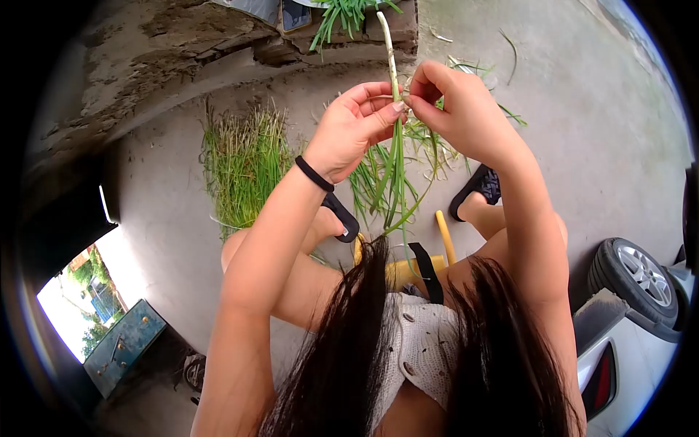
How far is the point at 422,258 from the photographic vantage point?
0.488m

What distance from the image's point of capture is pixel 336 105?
0.211 m

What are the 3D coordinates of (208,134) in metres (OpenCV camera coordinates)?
(-0.662, -0.367, 0.761)

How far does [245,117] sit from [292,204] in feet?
2.272

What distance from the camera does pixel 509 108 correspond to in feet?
1.712

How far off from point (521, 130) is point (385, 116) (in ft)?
2.060

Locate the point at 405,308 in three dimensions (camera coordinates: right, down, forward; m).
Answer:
(0.064, 0.126, 0.288)

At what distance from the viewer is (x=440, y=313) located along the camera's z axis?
31.0 centimetres

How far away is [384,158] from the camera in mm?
676

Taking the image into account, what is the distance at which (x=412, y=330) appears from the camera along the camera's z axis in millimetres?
247

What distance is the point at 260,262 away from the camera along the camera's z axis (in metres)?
0.227

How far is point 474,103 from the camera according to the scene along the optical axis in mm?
144

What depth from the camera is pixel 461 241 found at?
2.572 ft

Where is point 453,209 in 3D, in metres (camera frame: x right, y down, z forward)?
(0.298, -0.026, 0.663)

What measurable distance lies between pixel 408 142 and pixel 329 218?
33.0cm
